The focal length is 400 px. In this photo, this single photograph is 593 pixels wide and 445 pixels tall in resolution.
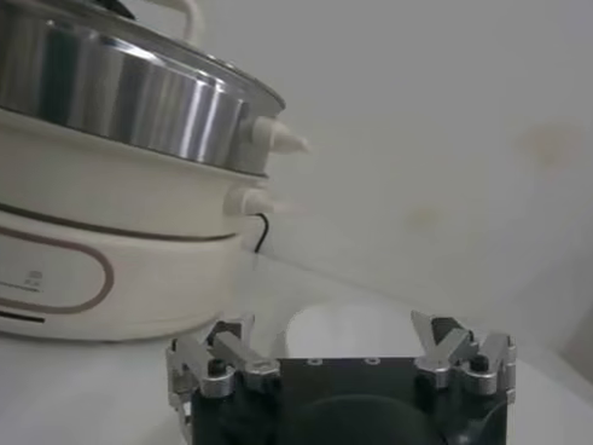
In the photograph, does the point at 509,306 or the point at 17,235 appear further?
the point at 509,306

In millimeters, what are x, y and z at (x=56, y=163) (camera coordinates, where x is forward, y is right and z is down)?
(253, -149, -36)

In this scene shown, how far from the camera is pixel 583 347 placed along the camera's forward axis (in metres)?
0.641

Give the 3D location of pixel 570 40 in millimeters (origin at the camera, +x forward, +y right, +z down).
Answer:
(601, 429, -284)

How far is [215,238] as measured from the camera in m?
0.334

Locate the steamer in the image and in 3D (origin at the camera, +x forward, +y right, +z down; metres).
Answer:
(83, 84), at (0.249, -0.129, -0.084)

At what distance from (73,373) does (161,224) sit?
0.111 meters

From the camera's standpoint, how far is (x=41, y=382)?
244 mm

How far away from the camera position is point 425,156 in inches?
25.79

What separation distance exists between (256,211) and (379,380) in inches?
8.28

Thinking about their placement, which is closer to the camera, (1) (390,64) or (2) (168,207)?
(2) (168,207)

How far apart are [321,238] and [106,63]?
48.8 cm

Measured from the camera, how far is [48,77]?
244 millimetres

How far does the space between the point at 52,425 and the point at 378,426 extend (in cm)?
18.4

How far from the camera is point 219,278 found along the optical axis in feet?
1.148

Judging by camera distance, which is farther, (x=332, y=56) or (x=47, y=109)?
(x=332, y=56)

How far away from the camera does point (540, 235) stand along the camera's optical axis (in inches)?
24.96

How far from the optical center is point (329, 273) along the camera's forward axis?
2.275ft

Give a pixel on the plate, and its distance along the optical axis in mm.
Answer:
(337, 321), 442 mm
